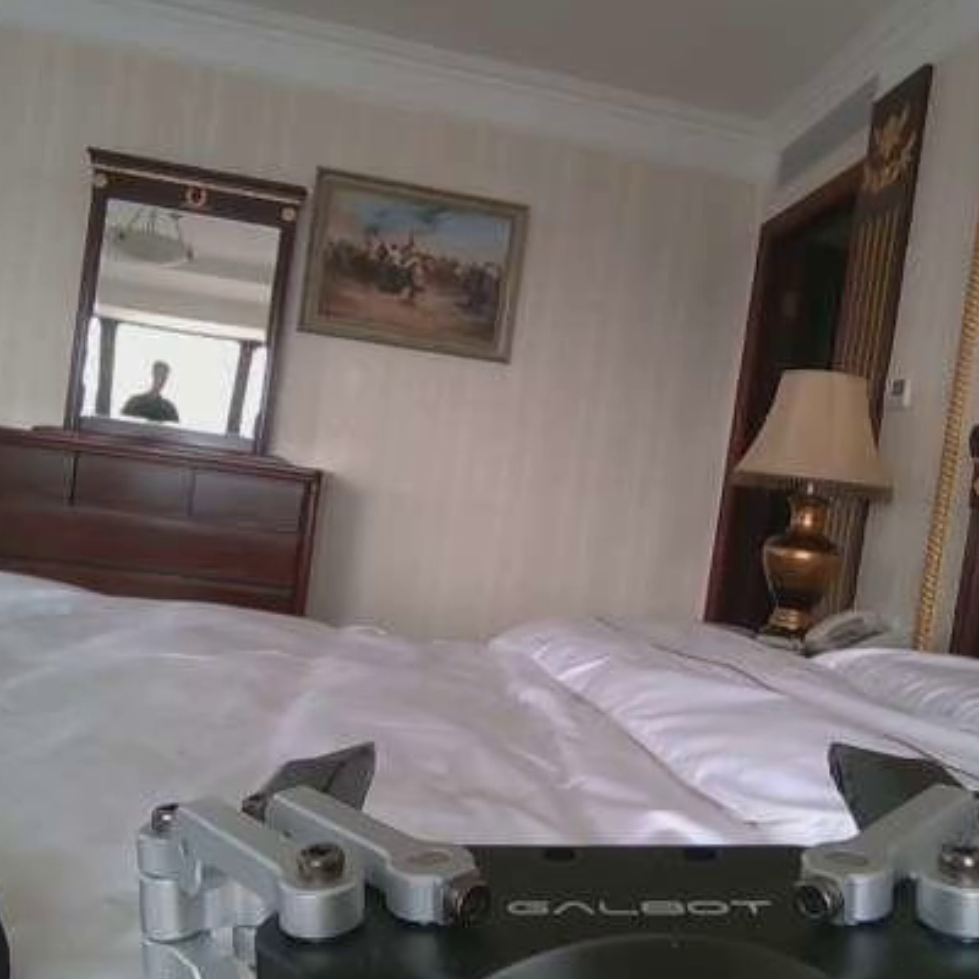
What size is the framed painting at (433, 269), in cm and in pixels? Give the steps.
Physical size ≈ 79.4 cm
Edge pixels: (308, 249), (518, 283)
Size in pixels = sqrt((518 - 308)^2 + (283 - 249)^2) = 213 px
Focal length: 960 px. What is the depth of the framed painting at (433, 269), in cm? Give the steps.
Distance from the camera = focal length * physical size / size in pixels = 960 * 79.4 / 213 = 357.9 cm
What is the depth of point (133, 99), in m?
3.399
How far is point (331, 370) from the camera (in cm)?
360.1
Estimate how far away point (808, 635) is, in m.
2.371
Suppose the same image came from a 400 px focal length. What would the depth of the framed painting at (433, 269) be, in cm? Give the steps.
Distance from the camera = focal length * physical size / size in pixels = 400 * 79.4 / 213 = 149.1 cm
